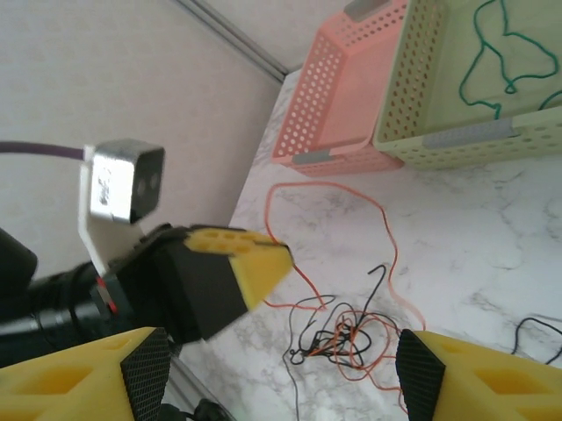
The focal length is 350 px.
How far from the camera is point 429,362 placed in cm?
7.7

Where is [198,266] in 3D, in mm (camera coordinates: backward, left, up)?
(-192, 46, -29)

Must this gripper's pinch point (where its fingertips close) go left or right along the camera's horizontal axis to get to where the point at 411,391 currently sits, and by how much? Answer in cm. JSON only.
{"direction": "right", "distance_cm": 3.4}

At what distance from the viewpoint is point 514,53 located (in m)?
0.395

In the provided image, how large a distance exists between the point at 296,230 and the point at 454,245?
0.272 metres

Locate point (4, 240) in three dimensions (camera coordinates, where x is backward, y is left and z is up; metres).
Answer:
(-0.195, 0.157, -0.016)

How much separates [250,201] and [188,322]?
1.810 ft

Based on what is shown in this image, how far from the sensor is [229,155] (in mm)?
849

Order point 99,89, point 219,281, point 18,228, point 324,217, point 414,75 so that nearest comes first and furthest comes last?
point 219,281
point 414,75
point 324,217
point 18,228
point 99,89

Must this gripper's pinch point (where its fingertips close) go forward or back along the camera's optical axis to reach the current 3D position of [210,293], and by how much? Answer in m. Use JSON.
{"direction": "forward", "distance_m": 0.102}

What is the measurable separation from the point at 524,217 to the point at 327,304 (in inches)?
9.98

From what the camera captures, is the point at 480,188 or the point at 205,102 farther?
the point at 205,102

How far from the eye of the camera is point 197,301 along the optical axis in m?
0.196

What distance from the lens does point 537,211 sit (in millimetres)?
320

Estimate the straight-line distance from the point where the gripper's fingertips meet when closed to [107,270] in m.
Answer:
0.131

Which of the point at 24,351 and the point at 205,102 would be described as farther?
the point at 205,102

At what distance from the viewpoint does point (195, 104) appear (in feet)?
2.605

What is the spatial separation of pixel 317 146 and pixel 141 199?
18.27 inches

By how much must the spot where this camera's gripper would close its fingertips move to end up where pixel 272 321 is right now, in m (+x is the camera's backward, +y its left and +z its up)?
(-0.451, 0.014, -0.135)

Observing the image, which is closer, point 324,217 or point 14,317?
point 14,317

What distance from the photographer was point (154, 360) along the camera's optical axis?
8.9cm

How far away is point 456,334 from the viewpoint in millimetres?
333

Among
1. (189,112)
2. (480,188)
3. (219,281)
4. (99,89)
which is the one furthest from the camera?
(189,112)

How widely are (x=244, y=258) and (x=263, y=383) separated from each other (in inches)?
15.18

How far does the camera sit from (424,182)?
42.8cm

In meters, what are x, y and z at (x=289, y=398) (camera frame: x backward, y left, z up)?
(-0.458, -0.011, -0.247)

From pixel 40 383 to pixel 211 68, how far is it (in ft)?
2.762
